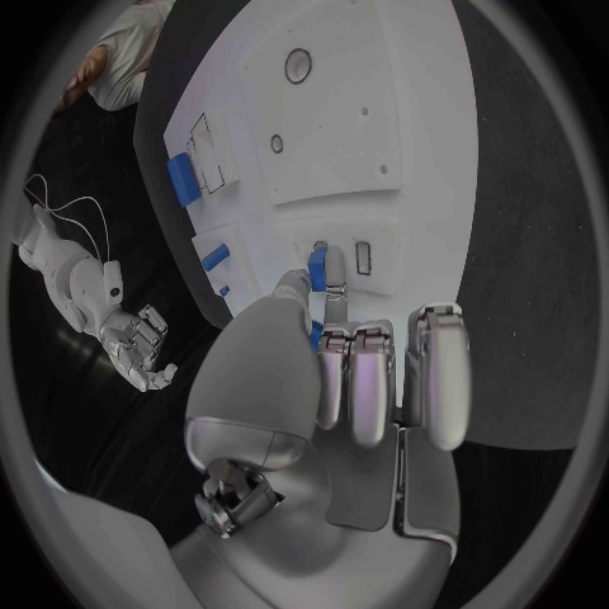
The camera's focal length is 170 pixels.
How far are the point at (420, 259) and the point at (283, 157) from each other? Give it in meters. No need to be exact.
0.11
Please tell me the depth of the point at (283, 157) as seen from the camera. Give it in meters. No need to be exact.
0.11
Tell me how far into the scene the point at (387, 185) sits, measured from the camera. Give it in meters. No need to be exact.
0.09
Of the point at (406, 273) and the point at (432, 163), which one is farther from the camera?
point at (406, 273)
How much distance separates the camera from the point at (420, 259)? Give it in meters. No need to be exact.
0.10
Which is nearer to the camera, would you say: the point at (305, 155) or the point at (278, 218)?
point at (305, 155)
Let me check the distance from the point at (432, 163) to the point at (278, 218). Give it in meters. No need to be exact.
0.13
